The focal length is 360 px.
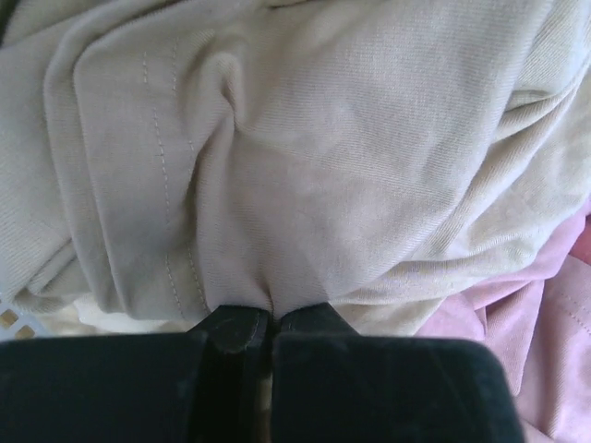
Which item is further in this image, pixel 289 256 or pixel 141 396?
pixel 289 256

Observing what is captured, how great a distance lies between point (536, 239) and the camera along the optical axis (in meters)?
0.125

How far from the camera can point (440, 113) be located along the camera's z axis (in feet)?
0.280

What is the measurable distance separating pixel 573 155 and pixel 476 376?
0.118 m

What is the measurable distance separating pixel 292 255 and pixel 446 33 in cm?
6.3

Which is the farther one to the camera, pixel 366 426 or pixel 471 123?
pixel 471 123

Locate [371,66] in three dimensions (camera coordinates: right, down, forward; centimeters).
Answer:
(1.6, -3.5, 8.0)

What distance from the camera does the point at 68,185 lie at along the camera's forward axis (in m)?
0.098

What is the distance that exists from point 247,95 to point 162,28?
27 mm

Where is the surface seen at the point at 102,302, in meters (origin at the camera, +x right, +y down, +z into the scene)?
(-0.062, 0.024, 0.114)

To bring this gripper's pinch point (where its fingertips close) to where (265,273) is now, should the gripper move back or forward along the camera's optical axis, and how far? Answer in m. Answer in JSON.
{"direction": "back", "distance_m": 0.051}

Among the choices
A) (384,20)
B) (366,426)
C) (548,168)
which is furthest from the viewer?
(548,168)

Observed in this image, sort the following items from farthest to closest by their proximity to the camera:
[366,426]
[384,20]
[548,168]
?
[548,168], [384,20], [366,426]

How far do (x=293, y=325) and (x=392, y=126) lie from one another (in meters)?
0.052

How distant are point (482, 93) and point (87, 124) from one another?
0.096 m

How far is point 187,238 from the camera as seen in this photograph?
0.108 meters

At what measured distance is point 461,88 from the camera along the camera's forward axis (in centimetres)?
8.3

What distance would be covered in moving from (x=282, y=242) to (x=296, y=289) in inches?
0.53

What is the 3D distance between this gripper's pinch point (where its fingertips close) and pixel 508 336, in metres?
0.113

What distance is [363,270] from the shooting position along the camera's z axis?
99 mm

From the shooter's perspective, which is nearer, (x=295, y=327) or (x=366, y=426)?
(x=366, y=426)

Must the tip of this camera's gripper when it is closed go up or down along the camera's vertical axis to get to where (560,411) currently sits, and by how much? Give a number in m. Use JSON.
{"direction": "down", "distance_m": 0.068}

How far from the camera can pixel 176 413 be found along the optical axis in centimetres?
3.1

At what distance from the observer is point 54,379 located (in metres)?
0.032

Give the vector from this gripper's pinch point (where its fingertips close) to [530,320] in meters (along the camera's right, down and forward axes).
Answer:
(0.117, 0.029, 0.021)

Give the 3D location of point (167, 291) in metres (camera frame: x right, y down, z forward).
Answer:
(-0.040, 0.020, 0.110)

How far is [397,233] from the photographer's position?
0.098m
